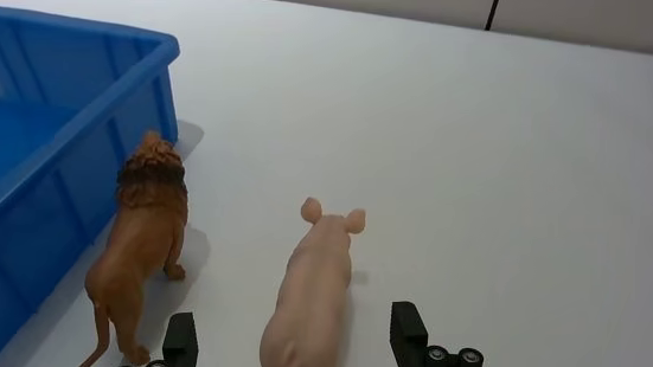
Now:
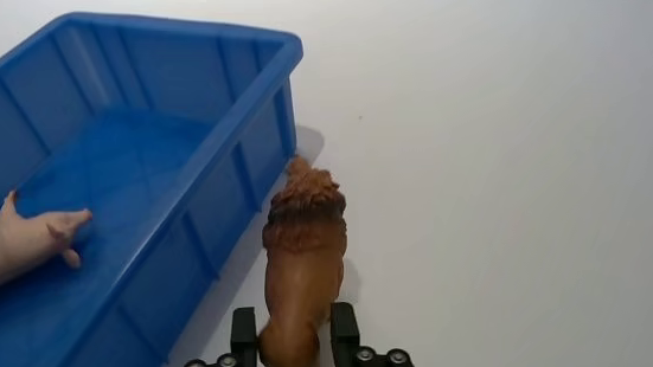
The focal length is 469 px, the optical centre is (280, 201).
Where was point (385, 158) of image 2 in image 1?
[254, 149]
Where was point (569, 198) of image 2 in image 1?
[397, 183]
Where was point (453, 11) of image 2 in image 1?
[327, 36]
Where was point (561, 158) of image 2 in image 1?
[395, 153]
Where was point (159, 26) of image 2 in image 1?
[51, 22]
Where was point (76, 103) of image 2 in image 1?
out of view
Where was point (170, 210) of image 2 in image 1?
[40, 165]
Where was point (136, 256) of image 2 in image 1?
[5, 199]
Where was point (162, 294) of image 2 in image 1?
[33, 245]
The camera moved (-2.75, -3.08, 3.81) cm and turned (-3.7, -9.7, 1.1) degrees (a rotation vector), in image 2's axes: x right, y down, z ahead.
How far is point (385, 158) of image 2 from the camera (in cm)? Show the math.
In image 1: (254, 149)
Lens distortion: small
Corrected for the turn = (254, 149) rotated by (3.7, 9.7, -1.1) degrees = (333, 117)
Parallax in x = 333 - 385 = -52 px
Pixels from centre = 333 - 280 = 53 px
Depth = (focal length × move right - pixels from centre × move ahead) / parallax = (469 × (-2.75) - 53 × 3.81) / (-52) = (-1289.75 - 201.93) / (-52) = -1491.68 / (-52) = 28.7 cm
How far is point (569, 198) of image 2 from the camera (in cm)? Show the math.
In image 1: (397, 183)
Lens distortion: small
Corrected for the turn = (397, 183) rotated by (3.7, 9.7, -1.1) degrees = (486, 147)
Parallax in x = 486 - 569 = -83 px
Pixels from centre = 486 - 280 = 206 px
Depth = (focal length × move right - pixels from centre × move ahead) / parallax = (469 × (-2.75) - 206 × 3.81) / (-83) = (-1289.75 - 784.86) / (-83) = -2074.61 / (-83) = 25.0 cm
